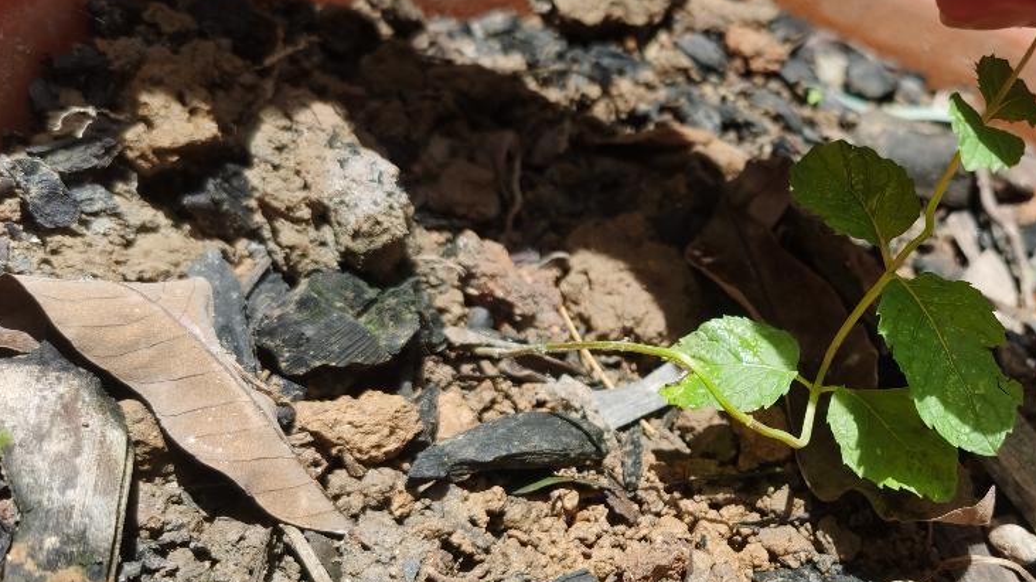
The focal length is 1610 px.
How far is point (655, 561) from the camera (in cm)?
25.0
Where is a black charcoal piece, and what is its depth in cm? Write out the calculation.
Location: (511, 446)
Edge pixels: (413, 460), (600, 434)
Size in pixels = √((600 − 413)² + (460 − 434)²) = 189 px
Physical size ≈ 3.0 cm
Depth = focal length × physical size / size in pixels = 1610 × 3.0 / 189 = 25.6 cm
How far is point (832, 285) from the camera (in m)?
0.29
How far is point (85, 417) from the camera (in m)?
0.23
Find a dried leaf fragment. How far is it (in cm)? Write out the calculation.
Location: (187, 384)
Edge pixels: (17, 276), (341, 533)
Size in pixels = √((341 − 17)² + (533 − 276)²) = 414 px
Physical size ≈ 6.2 cm
Depth = focal length × physical size / size in pixels = 1610 × 6.2 / 414 = 24.1 cm
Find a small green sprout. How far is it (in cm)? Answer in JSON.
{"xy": [899, 298], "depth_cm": 25.0}
